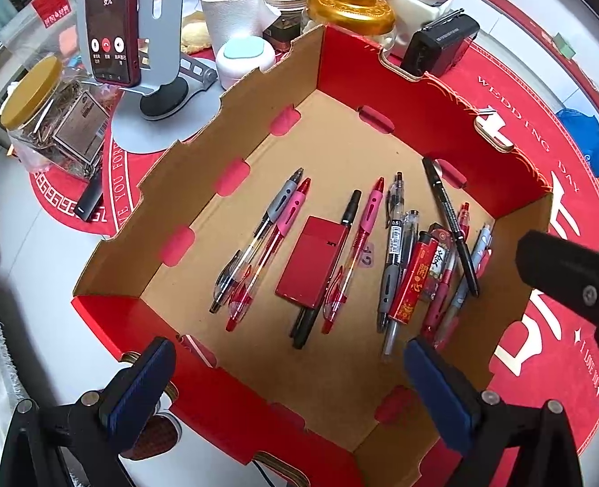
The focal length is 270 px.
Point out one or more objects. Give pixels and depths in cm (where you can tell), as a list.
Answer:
- phone (112, 20)
- pens (395, 251): 21.6 cm
- cardboard tray (426, 104): 19.4 cm
- red mat (555, 336)
- white paper roll (232, 13)
- flat red case (312, 265): 20.7 cm

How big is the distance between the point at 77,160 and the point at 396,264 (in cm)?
40.3

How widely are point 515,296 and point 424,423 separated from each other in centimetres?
11.2

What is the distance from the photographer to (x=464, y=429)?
0.054 meters

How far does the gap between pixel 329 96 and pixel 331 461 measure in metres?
0.335

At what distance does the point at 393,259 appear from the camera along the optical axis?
216 millimetres

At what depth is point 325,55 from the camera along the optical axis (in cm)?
21.2

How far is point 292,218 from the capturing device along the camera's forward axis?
8.82 inches

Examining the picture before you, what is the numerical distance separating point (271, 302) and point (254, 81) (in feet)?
0.566

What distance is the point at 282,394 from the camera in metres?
0.200

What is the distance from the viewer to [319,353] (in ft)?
0.681

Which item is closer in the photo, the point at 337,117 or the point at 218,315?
the point at 218,315

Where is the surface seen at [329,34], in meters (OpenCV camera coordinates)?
(0.028, -0.182, 0.187)

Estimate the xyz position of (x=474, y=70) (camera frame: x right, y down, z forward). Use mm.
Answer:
(273, -274, 298)

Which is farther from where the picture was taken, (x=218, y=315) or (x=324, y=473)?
(x=218, y=315)

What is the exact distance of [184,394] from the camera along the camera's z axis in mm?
132

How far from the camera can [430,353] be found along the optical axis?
0.089 m
